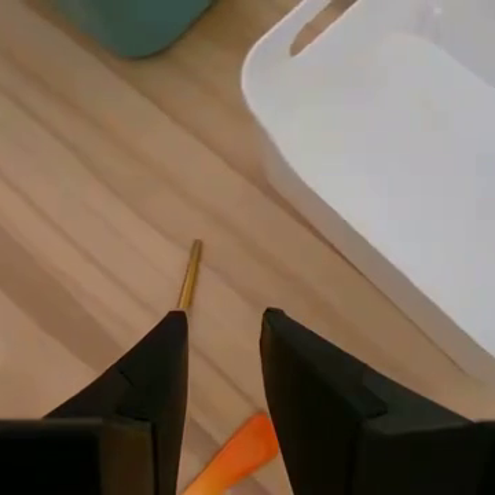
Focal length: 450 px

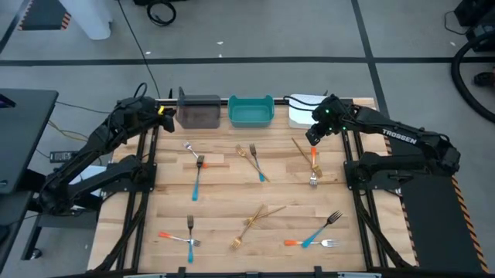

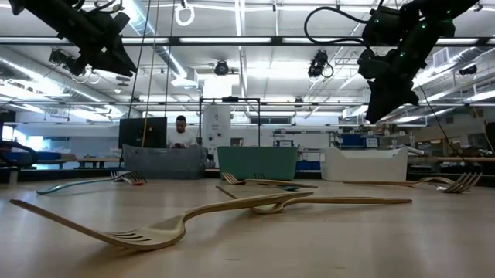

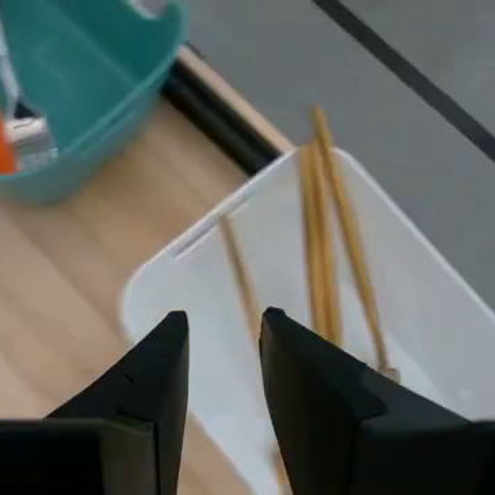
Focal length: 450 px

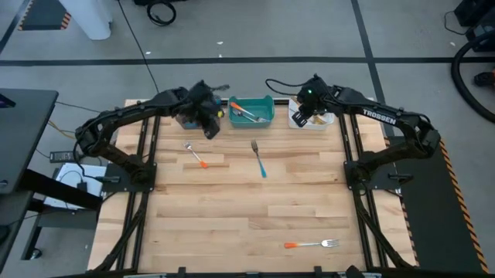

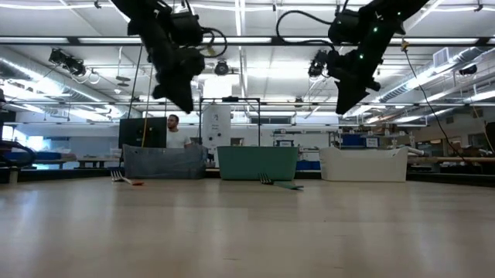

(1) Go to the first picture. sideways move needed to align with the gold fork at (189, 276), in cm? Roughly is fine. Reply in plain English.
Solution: That's 1 centimeter left.
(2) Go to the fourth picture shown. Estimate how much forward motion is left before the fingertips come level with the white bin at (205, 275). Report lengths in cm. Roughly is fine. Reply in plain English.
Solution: Approx. 15 centimeters.
